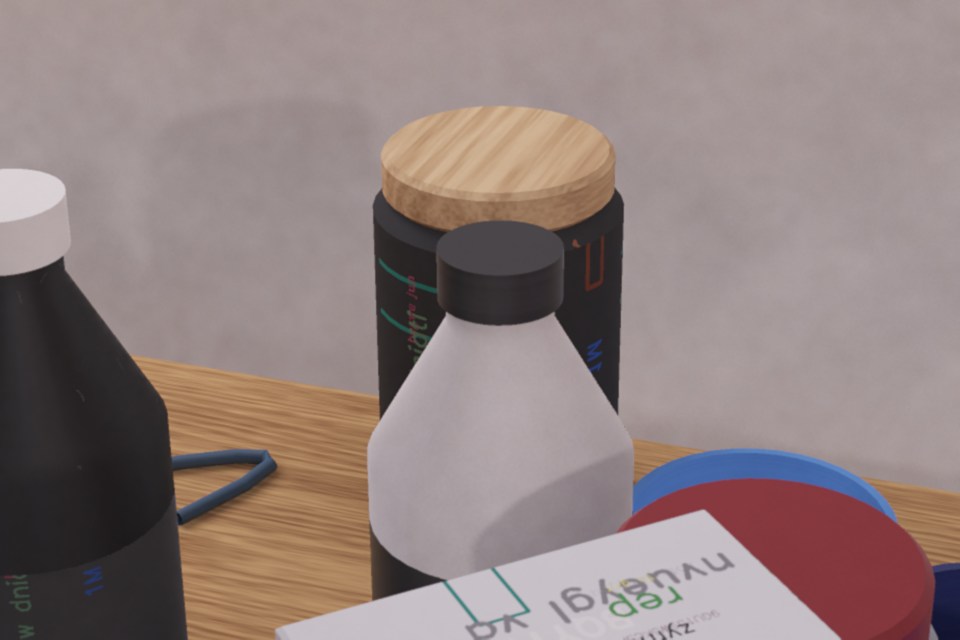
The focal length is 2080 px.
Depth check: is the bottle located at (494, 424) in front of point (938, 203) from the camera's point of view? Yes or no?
Yes.

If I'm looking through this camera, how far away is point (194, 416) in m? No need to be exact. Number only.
0.78

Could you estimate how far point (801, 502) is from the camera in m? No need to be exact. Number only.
0.44

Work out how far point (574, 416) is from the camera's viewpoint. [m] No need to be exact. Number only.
0.49

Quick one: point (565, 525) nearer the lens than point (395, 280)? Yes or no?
Yes.

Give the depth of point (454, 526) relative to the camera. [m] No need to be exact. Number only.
0.49

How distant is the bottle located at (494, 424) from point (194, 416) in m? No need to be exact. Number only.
0.31

